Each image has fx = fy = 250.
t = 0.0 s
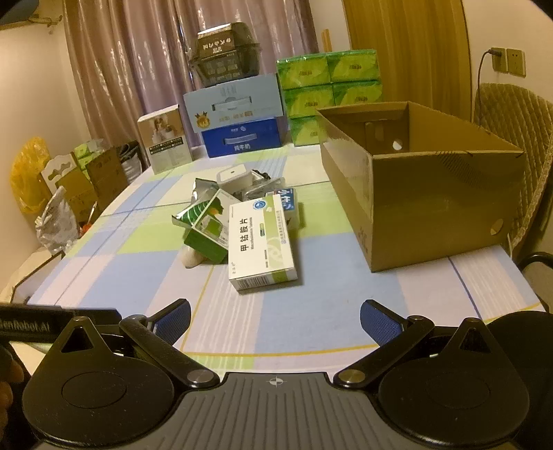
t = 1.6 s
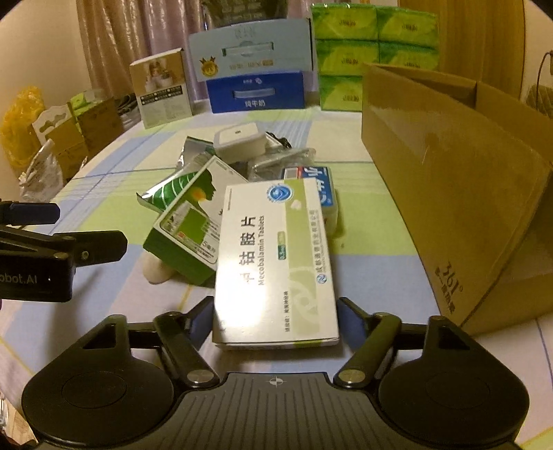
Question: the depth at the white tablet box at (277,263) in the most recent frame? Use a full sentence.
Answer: The camera sees the white tablet box at (277,263) in the most recent frame at a depth of 0.14 meters.

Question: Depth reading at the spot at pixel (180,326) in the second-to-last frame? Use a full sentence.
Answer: The picture puts the spot at pixel (180,326) in the second-to-last frame at a depth of 0.11 meters.

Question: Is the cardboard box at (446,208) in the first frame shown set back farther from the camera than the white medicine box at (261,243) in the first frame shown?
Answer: no

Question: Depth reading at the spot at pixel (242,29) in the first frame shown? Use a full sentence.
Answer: The spot at pixel (242,29) in the first frame shown is at a depth of 0.53 meters.

